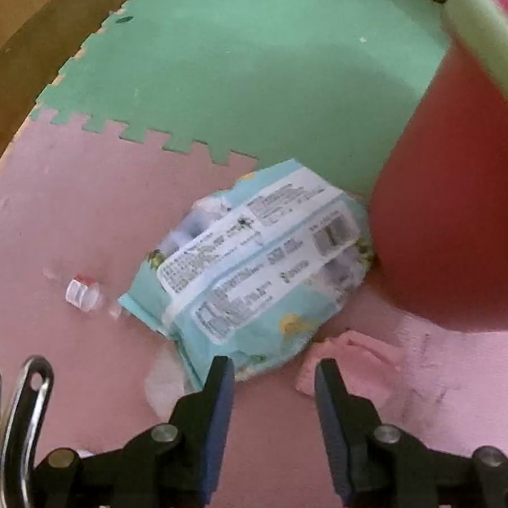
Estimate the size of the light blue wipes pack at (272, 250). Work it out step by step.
Real size ≈ 18.8 cm
Edges: (177, 351), (333, 186)
Size in the image = sqrt((333 - 177)^2 + (351 - 186)^2) = 227 px
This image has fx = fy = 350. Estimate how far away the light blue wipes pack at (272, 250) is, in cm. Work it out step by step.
Depth = focal length * real size / size in the image = 350 * 18.8 / 227 = 29.0 cm
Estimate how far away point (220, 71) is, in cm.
36.7
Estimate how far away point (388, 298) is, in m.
0.313
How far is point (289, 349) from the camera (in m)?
0.267
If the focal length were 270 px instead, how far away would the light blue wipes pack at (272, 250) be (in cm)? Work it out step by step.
Depth = focal length * real size / size in the image = 270 * 18.8 / 227 = 22.4 cm
